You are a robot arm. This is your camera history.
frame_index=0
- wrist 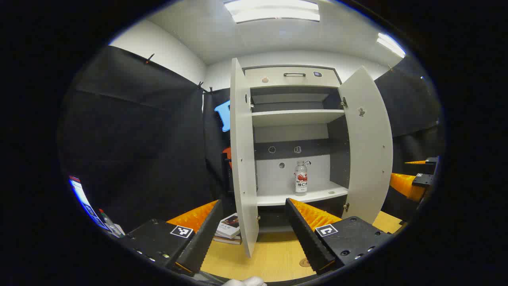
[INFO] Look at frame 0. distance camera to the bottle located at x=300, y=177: 0.543 m
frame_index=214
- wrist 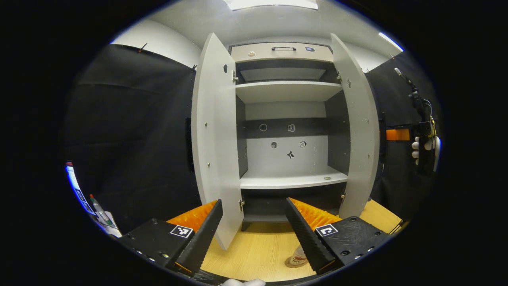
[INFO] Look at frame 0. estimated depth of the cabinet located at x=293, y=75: 0.512 m
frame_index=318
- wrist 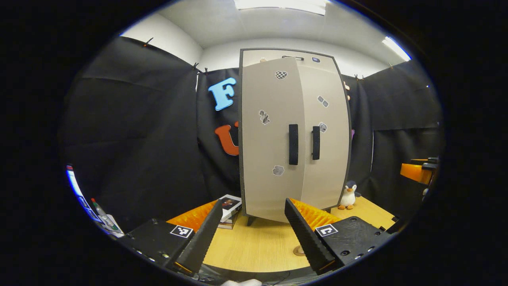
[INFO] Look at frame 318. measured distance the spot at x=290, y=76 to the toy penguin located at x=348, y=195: 0.852 m
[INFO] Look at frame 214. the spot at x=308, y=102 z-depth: 0.652 m
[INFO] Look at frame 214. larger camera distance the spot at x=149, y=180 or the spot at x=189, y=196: the spot at x=189, y=196
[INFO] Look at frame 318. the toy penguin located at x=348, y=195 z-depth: 0.595 m
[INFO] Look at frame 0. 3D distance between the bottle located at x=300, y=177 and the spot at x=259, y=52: 2.076 m
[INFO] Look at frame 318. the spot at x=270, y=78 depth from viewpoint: 0.419 m
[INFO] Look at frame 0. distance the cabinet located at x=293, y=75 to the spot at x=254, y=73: 0.199 m
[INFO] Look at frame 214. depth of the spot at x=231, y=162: 0.384 m
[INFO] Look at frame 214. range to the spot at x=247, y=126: 0.708 m
